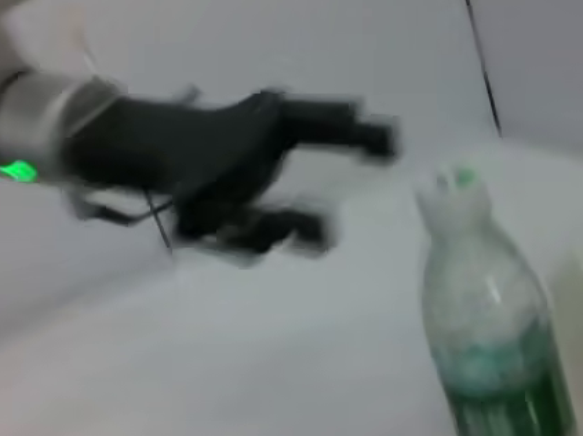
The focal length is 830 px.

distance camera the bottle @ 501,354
It's roughly 37cm from the lens.
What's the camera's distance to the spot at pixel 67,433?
59cm or so.
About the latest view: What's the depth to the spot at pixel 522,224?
65cm, roughly.
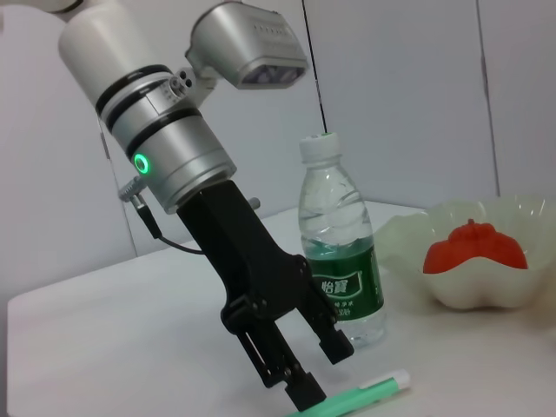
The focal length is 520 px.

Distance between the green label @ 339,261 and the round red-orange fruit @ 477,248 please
About 13cm apart.
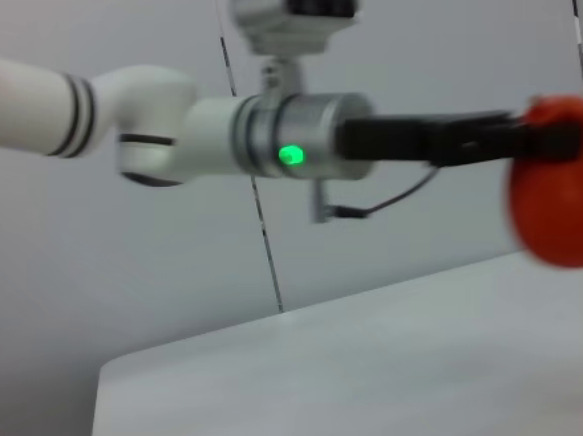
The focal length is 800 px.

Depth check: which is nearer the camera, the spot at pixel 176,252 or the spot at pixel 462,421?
The nearer one is the spot at pixel 462,421.
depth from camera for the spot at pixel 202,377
76cm from the camera.
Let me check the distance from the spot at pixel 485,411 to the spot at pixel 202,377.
Estimated: 29cm.
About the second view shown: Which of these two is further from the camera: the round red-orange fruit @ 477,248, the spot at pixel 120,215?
The spot at pixel 120,215 sits farther back.
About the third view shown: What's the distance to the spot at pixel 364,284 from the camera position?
I'd say 93cm.
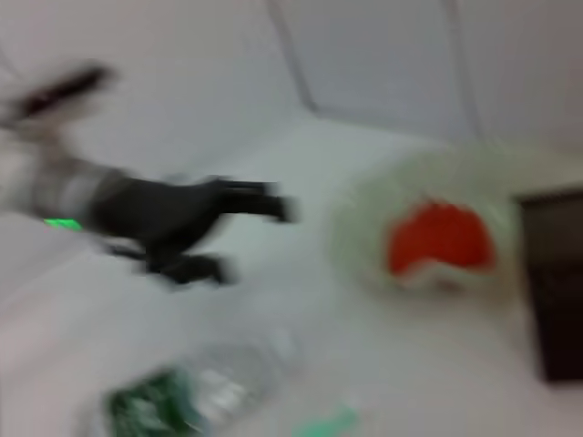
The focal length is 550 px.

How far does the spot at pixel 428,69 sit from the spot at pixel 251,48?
Somewhere around 34cm.
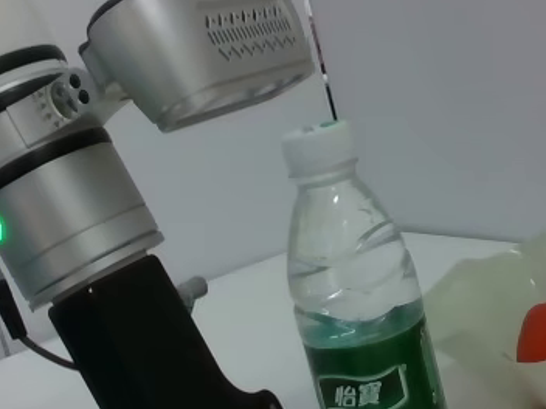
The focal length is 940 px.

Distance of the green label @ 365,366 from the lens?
Around 42cm.
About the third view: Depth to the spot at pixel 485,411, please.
Estimated at 57cm.
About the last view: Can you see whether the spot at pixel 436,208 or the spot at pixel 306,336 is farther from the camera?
The spot at pixel 436,208 is farther.
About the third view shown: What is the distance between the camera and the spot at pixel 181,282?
Its depth is about 89cm.
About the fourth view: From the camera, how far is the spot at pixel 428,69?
Its depth is about 67cm.
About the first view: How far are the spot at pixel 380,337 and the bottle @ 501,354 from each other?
20cm
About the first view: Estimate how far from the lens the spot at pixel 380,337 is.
I'd estimate 57cm.
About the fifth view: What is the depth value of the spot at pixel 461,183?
Roughly 86cm.
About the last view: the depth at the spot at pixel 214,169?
The spot at pixel 214,169 sits about 97cm away.
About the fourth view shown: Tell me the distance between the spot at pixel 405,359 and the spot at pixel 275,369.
Roughly 12cm.
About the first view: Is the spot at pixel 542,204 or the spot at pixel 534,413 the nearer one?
It looks like the spot at pixel 534,413 is nearer.
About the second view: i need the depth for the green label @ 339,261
42cm or so.
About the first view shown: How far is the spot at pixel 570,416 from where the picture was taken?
Maybe 41cm.
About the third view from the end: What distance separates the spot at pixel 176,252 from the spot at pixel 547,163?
Approximately 53cm.
